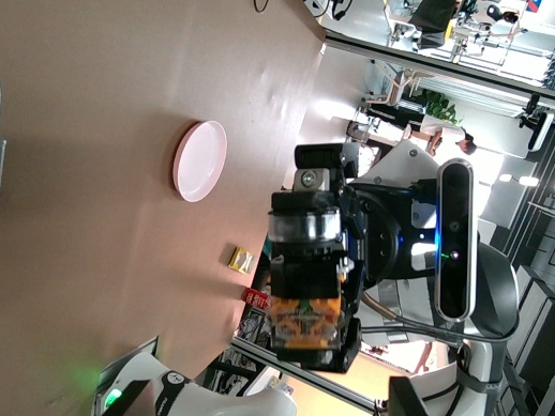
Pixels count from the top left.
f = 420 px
Q: If I'm looking through this camera, how far away is the held switch at [308, 316]?
A: Around 20.7 cm
Q: If I'm looking through this camera, how far away is the surface at [463, 330]?
A: Around 33.3 cm
Q: If I'm looking through this camera, how far away is the surface at [133, 201]?
A: Around 80.4 cm
Q: If I'm looking through this camera, how far away is the surface at [320, 43]?
A: Around 147.1 cm
